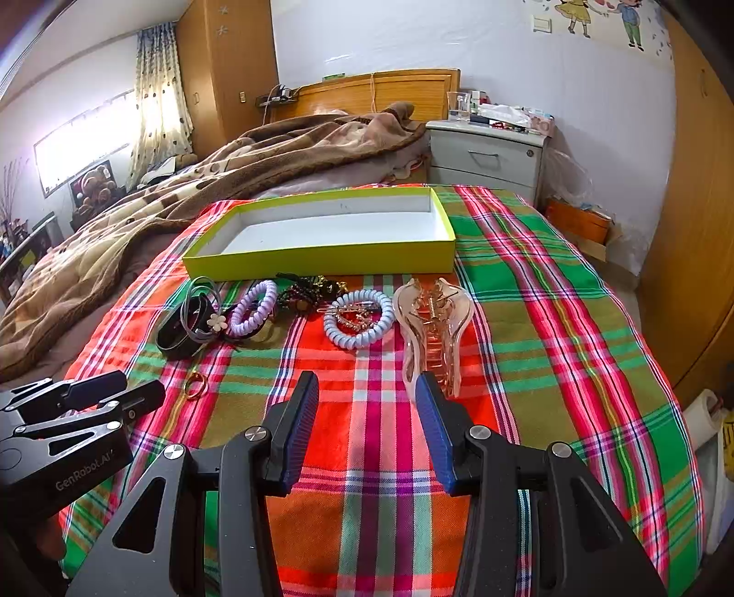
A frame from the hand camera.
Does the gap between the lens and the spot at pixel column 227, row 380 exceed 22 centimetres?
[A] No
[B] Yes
[A]
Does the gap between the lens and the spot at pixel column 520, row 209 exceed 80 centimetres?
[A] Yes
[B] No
[B]
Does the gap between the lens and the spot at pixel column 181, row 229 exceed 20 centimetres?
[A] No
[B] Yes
[B]
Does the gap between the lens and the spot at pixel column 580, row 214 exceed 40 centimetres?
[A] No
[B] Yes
[B]
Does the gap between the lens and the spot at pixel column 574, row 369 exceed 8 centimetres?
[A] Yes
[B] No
[A]
